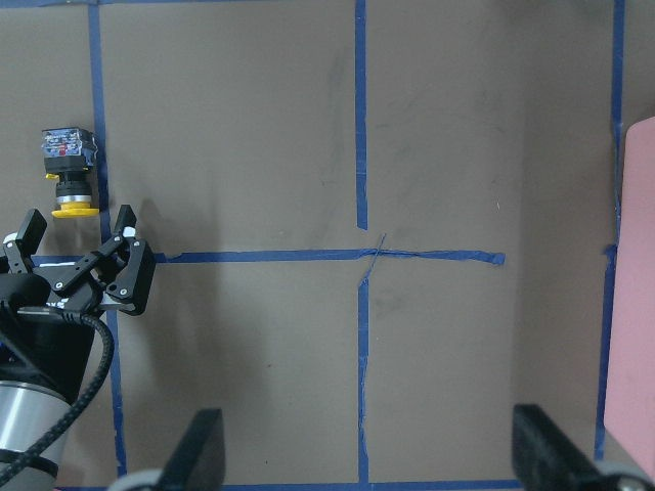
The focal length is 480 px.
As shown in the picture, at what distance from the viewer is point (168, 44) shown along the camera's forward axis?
43.9cm

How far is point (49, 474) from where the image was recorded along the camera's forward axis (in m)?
0.31

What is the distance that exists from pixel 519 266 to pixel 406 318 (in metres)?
0.12

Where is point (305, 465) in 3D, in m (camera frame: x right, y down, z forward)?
(-0.025, 0.224, 0.483)

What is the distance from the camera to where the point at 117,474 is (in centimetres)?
48.7

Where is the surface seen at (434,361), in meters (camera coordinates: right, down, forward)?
(0.104, 0.115, 0.471)

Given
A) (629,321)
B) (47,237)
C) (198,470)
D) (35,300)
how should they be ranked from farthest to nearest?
(47,237) > (629,321) > (35,300) > (198,470)

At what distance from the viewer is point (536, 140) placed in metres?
0.45

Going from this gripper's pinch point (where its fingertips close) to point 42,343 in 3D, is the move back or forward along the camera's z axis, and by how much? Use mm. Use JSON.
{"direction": "forward", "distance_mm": 162}

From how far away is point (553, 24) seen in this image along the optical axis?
0.44 metres

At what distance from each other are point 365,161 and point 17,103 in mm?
333

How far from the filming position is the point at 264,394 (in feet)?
1.56

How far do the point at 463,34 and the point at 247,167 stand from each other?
9.23 inches

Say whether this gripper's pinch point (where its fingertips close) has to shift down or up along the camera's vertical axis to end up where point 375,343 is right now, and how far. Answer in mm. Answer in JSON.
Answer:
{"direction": "down", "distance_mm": 39}

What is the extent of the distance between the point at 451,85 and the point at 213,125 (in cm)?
22.6

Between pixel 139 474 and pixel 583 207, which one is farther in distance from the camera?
pixel 139 474

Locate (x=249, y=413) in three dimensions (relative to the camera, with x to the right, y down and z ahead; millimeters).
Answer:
(-81, 169, 479)

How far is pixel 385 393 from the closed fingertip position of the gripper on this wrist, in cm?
33.0

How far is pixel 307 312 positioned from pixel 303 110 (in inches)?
7.59

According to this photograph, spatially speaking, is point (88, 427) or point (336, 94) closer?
point (336, 94)

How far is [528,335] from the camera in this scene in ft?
1.53

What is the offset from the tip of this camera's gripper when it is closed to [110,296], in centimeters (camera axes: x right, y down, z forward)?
(-17.9, -1.9, 20.3)

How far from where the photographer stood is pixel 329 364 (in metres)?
0.47

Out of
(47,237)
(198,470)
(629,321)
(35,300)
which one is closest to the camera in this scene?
(198,470)

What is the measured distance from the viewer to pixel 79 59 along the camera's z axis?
0.44 meters

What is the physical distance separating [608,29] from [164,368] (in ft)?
1.75

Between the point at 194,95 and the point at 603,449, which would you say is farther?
the point at 603,449
